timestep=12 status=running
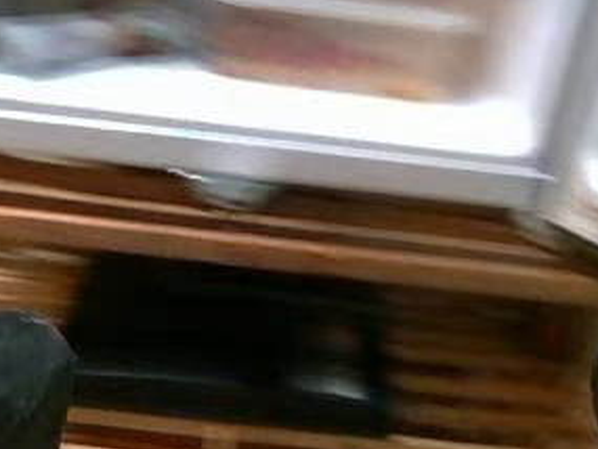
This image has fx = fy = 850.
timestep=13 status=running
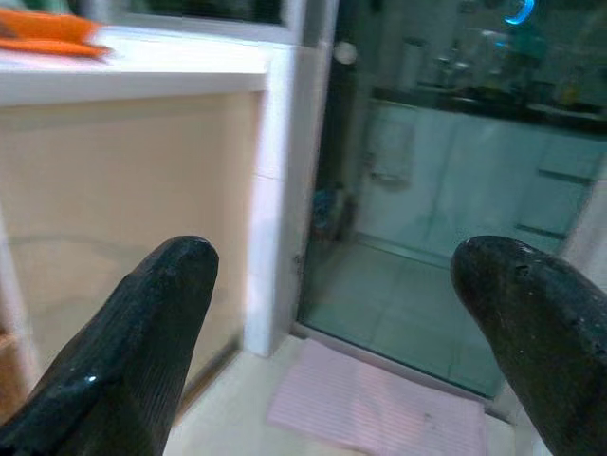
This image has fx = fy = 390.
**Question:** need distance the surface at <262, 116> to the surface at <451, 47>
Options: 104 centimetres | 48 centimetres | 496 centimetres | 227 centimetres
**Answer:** 48 centimetres

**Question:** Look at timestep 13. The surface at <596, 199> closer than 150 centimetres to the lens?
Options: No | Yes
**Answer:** Yes

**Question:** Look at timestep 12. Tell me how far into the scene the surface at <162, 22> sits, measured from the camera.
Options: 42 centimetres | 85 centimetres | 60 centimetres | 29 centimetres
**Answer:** 60 centimetres

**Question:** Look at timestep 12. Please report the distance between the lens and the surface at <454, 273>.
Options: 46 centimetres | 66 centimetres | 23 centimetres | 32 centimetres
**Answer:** 46 centimetres

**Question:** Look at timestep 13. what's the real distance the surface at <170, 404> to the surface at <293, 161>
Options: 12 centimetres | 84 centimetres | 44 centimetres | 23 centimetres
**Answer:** 84 centimetres

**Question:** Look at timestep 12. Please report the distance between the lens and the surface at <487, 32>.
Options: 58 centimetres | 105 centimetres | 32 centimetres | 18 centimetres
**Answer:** 58 centimetres

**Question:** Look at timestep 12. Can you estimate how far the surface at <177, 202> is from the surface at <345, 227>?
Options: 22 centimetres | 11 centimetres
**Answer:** 11 centimetres

